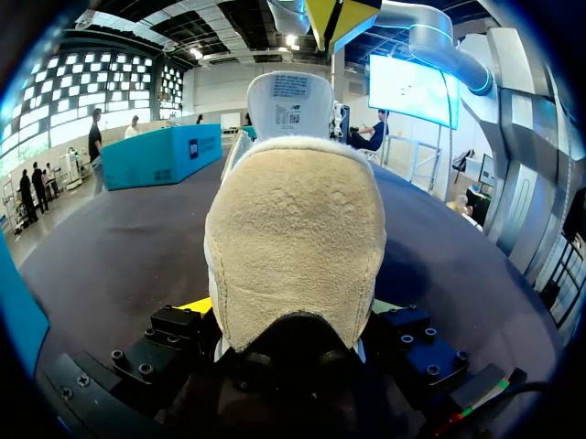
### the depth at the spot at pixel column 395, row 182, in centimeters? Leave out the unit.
48.7

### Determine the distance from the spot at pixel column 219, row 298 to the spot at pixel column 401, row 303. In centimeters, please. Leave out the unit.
14.5

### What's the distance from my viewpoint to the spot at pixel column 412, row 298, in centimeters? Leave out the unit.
13.9

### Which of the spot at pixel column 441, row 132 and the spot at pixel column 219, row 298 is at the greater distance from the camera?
spot at pixel column 441, row 132

